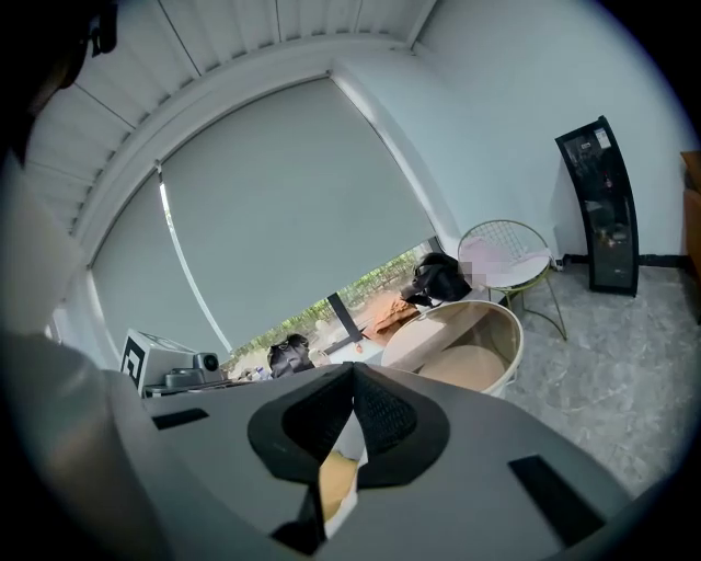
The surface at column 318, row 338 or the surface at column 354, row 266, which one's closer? the surface at column 354, row 266
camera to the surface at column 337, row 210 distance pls 102.9 cm
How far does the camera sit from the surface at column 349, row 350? 110.0 cm
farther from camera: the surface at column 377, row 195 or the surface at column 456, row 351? the surface at column 377, row 195
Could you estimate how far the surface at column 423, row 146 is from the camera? 87.4 cm
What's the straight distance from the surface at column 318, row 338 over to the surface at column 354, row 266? 82.1 cm
